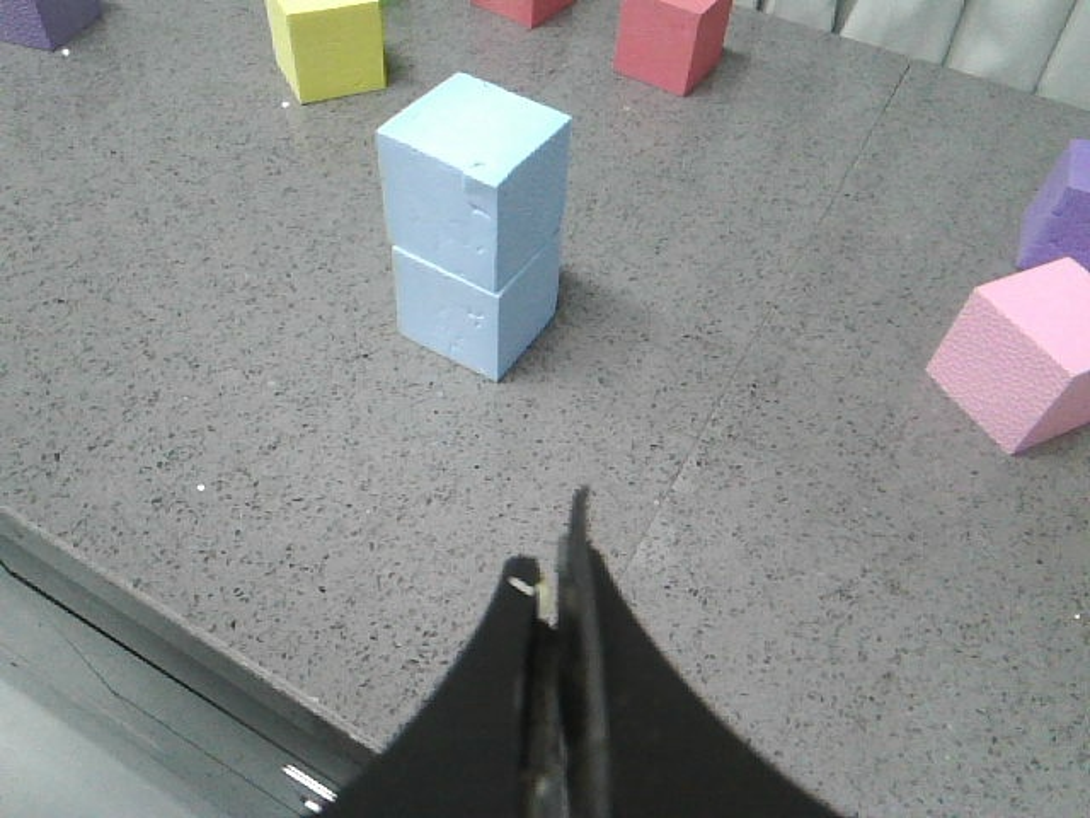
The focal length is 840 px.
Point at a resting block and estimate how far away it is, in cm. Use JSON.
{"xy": [1012, 358], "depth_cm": 39.0}
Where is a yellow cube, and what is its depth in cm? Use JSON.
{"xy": [327, 41], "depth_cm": 54.1}
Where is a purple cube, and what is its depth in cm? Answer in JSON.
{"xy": [28, 29], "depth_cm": 57.8}
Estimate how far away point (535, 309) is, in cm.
42.0
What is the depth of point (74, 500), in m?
0.36
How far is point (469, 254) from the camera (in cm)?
36.5
